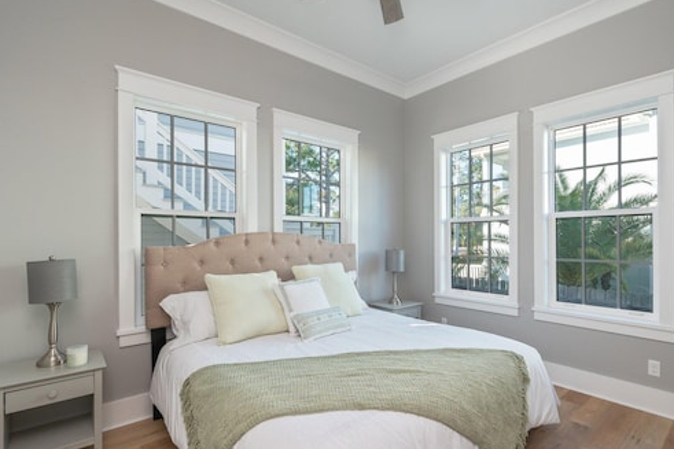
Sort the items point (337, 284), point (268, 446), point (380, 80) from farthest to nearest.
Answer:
point (380, 80) > point (337, 284) > point (268, 446)

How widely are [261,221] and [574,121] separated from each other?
2.84 m

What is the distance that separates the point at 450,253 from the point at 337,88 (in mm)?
2150

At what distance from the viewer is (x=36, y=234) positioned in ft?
7.93

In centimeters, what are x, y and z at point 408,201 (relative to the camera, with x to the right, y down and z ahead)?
(89, -28, 440)

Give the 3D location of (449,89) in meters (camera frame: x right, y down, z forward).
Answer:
(1.24, -1.46, 3.94)

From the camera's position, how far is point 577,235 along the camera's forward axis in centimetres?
297

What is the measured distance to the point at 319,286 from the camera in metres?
2.84

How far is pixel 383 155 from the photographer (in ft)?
14.0

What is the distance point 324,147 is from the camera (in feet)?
12.7

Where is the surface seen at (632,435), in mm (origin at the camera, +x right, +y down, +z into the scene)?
(1893, 1354, 2101)

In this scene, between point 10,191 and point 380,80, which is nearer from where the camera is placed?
point 10,191

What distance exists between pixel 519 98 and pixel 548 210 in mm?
1082

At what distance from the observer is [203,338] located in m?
2.48

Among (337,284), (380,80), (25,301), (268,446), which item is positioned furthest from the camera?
(380,80)

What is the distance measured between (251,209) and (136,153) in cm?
91

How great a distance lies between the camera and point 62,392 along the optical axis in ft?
6.84

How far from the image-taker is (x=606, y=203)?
2.80m

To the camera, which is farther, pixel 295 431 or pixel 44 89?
pixel 44 89

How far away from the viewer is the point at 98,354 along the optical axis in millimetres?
2396

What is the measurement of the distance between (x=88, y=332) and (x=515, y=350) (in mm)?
2733

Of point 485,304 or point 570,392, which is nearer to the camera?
point 570,392

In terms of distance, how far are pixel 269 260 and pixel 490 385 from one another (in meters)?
2.02
